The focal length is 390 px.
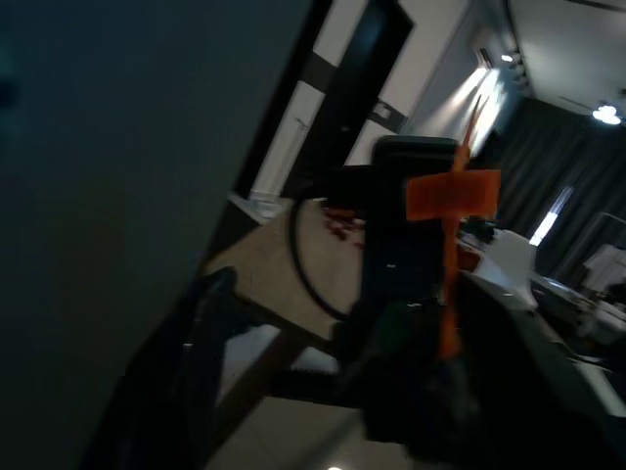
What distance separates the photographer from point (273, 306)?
1.396 ft

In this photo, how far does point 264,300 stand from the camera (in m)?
0.428

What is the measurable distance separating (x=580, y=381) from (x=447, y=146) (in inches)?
5.09

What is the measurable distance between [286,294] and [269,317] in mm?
47

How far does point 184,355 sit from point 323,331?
0.365 metres

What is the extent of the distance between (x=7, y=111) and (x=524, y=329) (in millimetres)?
278

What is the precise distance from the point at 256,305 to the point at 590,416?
37.2 centimetres

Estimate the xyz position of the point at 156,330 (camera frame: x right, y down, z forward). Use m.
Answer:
(-0.032, 0.019, 0.079)

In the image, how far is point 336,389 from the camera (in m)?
0.160

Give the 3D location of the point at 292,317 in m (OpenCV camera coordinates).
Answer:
(-0.021, 0.087, 0.425)

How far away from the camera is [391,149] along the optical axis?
0.178m

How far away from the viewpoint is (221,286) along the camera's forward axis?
0.097 meters

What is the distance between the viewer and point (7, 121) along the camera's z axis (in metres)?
0.225

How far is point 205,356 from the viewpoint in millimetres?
83

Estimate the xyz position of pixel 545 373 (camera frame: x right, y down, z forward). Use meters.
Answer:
(0.042, 0.024, 0.070)

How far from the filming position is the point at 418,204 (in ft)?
0.401

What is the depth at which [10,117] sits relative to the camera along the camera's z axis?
0.225m
